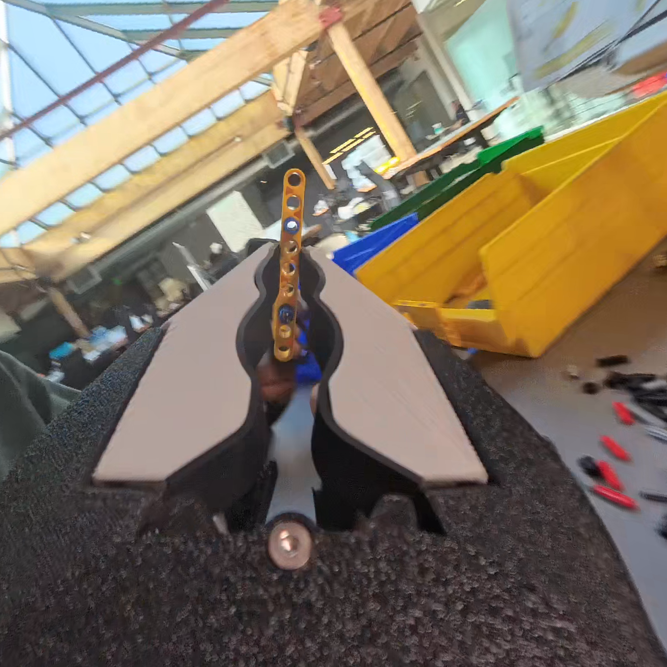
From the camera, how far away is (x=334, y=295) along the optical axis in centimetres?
10.5

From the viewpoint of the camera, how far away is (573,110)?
4854 mm

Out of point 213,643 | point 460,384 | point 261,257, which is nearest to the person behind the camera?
point 213,643

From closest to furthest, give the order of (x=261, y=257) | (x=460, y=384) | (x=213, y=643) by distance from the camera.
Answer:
(x=213, y=643) → (x=460, y=384) → (x=261, y=257)

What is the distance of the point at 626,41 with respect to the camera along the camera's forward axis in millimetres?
249

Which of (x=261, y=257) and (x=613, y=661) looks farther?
(x=261, y=257)

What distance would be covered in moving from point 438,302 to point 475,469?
0.465 meters

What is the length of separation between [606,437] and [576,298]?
0.442 feet

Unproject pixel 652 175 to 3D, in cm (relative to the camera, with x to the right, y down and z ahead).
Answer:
(26.8, -13.8, 35.8)

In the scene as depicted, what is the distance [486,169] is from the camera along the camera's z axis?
0.660 meters

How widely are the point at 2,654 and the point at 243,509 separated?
13.16 inches

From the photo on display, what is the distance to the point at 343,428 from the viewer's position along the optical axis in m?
0.074

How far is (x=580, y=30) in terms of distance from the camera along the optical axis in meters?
0.286

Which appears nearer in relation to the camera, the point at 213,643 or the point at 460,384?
the point at 213,643

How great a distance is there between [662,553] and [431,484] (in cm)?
17.8

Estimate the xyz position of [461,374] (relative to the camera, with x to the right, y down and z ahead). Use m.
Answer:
(0.025, 0.007, 0.087)

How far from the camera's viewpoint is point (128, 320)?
3860mm

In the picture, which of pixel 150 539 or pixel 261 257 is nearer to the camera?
pixel 150 539

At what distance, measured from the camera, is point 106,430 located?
0.228ft

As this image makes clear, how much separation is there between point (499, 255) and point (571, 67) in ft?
0.526

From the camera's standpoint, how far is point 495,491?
0.223ft

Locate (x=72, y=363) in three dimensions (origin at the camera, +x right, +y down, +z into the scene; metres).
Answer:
(-2.200, 0.237, 3.261)

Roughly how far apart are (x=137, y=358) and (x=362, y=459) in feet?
0.162
